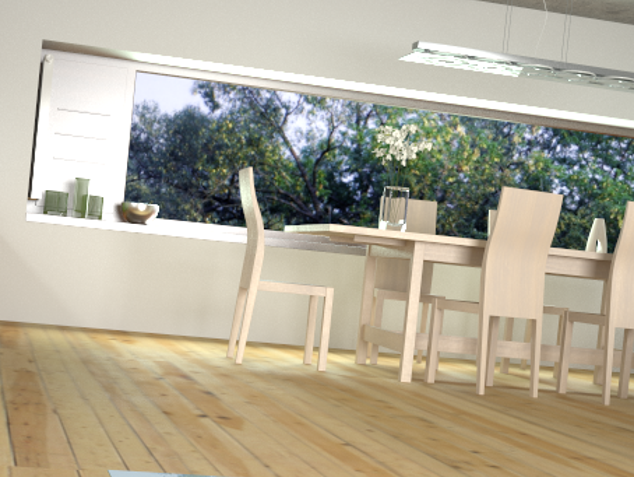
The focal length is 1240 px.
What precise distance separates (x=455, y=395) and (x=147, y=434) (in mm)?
2519

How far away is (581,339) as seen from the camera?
8.79 metres

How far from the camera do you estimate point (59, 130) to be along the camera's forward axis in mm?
8200

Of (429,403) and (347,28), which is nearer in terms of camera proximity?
(429,403)

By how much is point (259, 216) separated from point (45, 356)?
53.4 inches

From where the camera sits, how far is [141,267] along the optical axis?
26.2ft

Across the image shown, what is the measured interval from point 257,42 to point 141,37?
29.9 inches

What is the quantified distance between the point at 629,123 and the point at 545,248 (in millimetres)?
3180

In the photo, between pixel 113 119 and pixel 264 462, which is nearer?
pixel 264 462

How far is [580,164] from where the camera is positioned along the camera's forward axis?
9251 mm

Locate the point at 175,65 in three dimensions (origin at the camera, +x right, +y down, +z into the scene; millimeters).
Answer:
(-954, -1161, 8350)

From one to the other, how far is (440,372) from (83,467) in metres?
4.35

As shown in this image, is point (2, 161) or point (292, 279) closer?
point (2, 161)

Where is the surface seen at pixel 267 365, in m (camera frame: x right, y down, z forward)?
(-0.26, 0.66, 6.43)

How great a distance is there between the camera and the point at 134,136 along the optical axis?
27.5 feet

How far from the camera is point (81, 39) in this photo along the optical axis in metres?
7.87

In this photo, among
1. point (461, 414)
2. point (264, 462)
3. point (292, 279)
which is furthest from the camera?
point (292, 279)

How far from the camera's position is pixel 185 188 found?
8.48 metres

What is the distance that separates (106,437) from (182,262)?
4.56 meters

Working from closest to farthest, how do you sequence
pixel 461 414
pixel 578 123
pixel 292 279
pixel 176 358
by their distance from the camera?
pixel 461 414 → pixel 176 358 → pixel 292 279 → pixel 578 123

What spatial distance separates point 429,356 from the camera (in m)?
6.42

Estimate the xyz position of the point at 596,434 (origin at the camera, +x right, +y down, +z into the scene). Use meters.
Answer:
(1.10, 0.77, 4.86)

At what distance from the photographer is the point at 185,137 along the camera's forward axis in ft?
27.8
